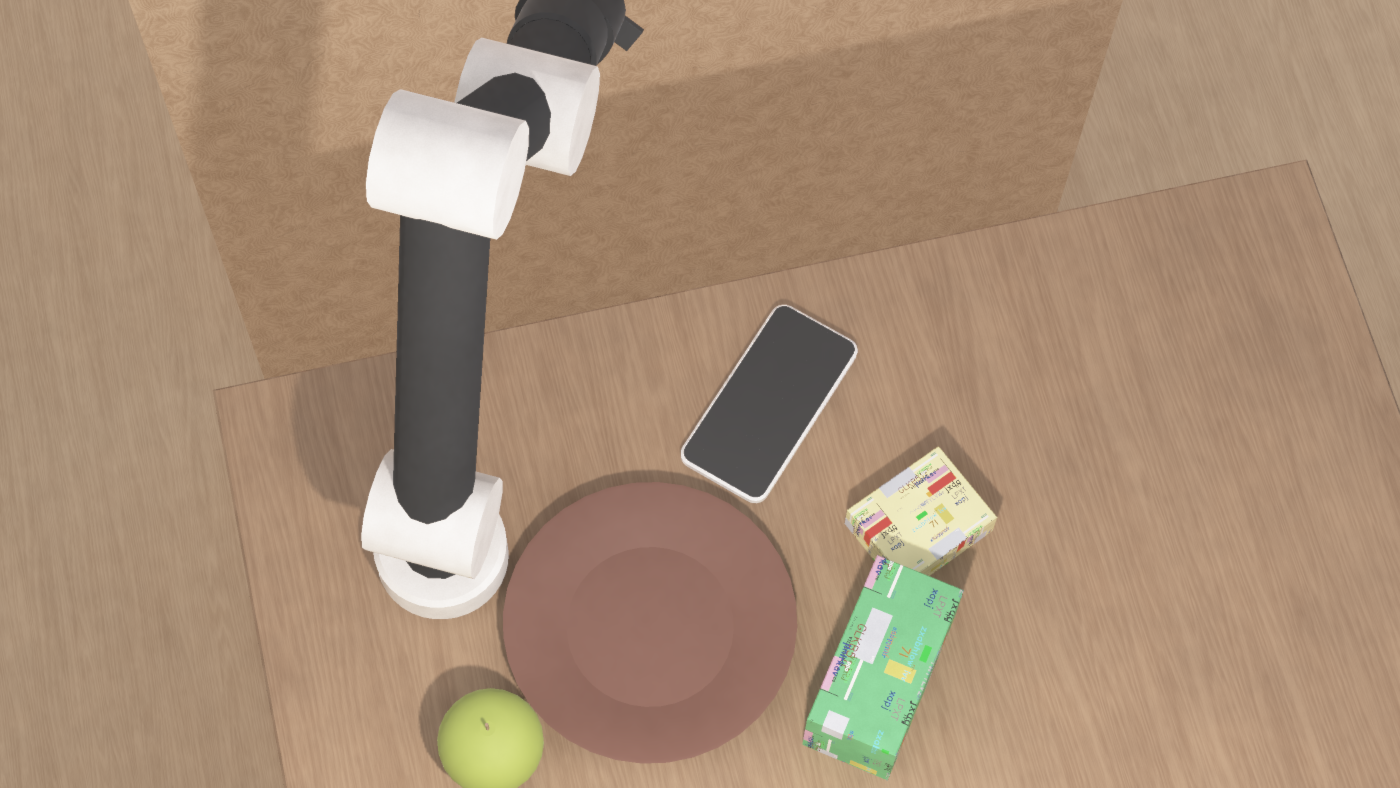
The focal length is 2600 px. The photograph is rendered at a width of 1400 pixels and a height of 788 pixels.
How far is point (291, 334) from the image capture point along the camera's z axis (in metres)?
2.687

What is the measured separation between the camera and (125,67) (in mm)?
2964

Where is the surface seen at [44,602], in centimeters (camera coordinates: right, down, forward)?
(-68.5, 21.8, 271.7)

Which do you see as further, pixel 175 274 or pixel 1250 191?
pixel 175 274

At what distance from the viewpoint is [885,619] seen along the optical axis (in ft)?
5.918

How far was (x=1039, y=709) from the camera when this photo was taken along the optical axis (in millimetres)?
1851

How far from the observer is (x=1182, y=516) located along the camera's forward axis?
6.263ft

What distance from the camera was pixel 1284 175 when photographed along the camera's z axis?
201.9 cm

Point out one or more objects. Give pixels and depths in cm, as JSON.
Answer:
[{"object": "plate", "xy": [650, 622], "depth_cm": 186.8}]

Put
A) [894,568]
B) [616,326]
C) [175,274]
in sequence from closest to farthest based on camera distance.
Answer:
[894,568] → [616,326] → [175,274]

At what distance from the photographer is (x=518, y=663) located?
1.841m

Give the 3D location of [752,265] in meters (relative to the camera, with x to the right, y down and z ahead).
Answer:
(0.057, -0.138, 2.799)

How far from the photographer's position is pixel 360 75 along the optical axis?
225.0 centimetres

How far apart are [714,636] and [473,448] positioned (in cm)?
24.8

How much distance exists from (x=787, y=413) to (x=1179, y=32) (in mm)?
1256

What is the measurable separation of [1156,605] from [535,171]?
2.817ft

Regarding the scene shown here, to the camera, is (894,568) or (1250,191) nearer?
(894,568)

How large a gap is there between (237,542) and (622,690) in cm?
99.8
